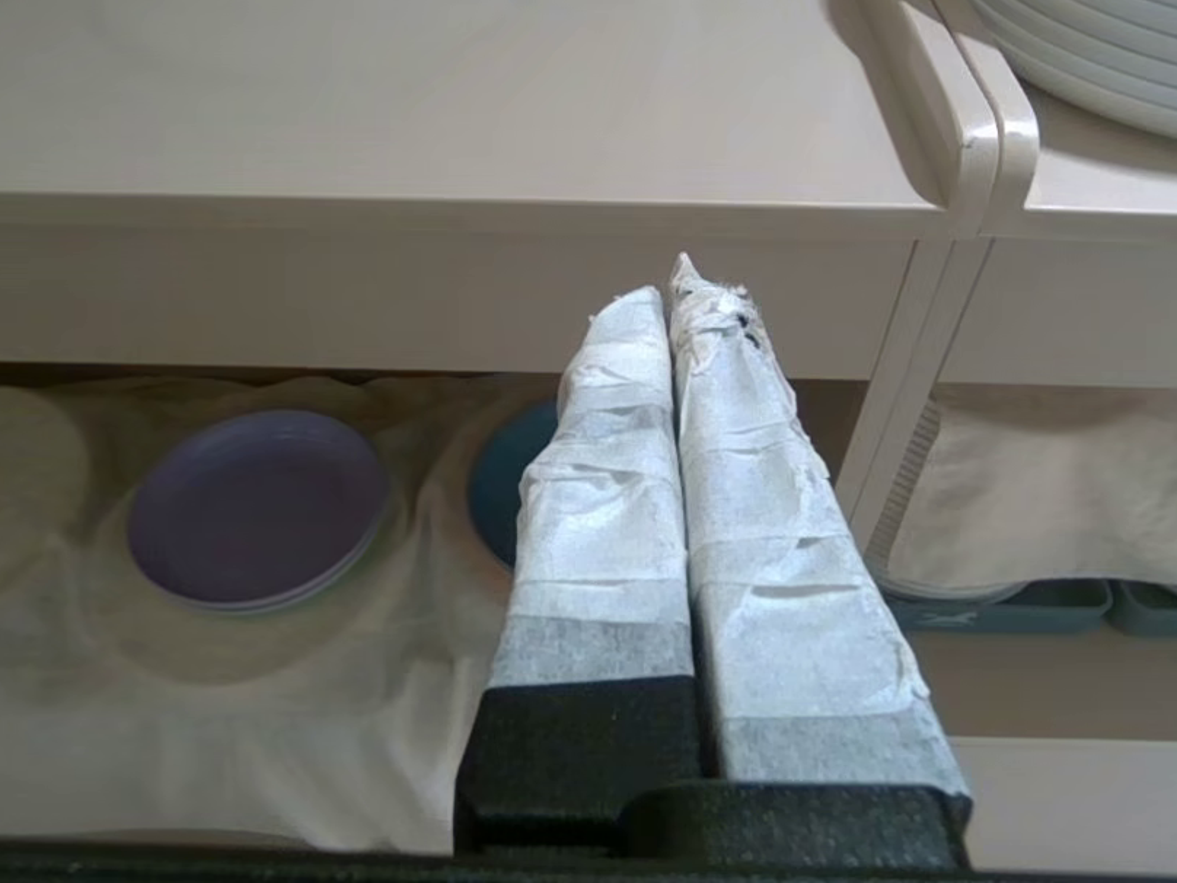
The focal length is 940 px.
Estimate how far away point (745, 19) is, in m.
0.437
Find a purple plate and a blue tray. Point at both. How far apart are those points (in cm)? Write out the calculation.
Purple plate: at (260, 501), depth ≈ 74.3 cm
Blue tray: at (1152, 611), depth ≈ 73.1 cm
Gap in the image plane ≈ 71.0 cm
Depth gap = 74.3 − 73.1 = 1.2 cm
Distance = √(gap in the image plane² + depth gap²) = √(71.0² + 1.2²) = 71.0 cm
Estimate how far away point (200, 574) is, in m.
0.685
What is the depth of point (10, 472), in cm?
76.0
